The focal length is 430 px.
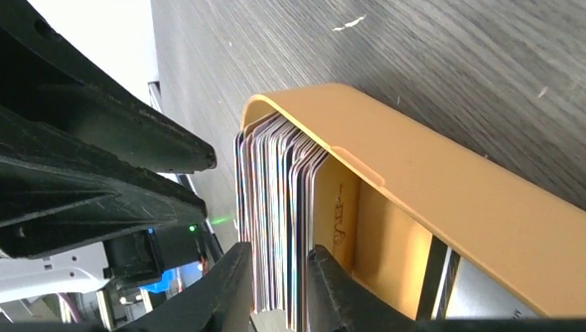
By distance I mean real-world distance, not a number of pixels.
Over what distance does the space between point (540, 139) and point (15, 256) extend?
18.5cm

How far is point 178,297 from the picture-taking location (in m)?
0.091

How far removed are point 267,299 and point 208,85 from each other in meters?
0.274

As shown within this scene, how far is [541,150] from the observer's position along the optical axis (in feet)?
0.375

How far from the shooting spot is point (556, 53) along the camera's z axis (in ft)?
0.347

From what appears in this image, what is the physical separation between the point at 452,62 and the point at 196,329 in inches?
4.33

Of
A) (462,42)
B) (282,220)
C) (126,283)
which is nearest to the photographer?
(462,42)

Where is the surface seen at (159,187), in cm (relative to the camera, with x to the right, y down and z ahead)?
(-5.0, 0.8, 15.9)

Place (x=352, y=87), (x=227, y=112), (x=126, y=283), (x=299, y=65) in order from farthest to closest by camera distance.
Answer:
(x=126, y=283), (x=227, y=112), (x=299, y=65), (x=352, y=87)

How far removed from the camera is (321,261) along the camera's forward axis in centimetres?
11.9

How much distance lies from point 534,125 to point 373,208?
0.229 ft

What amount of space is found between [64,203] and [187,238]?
0.432m

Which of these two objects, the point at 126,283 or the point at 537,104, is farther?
the point at 126,283

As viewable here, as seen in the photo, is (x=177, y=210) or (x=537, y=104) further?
(x=177, y=210)

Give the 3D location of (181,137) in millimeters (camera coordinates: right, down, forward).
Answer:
(-46, -11, 178)

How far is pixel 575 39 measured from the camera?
101 millimetres

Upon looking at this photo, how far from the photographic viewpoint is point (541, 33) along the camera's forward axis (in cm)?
10.8

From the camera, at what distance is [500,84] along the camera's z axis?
122mm

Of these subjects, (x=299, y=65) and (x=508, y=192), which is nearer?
(x=508, y=192)

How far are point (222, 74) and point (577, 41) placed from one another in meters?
0.290

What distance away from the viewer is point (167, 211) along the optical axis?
16.8cm

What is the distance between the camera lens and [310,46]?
0.216 meters

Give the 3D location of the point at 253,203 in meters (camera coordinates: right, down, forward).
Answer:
(-0.015, 0.015, 0.166)
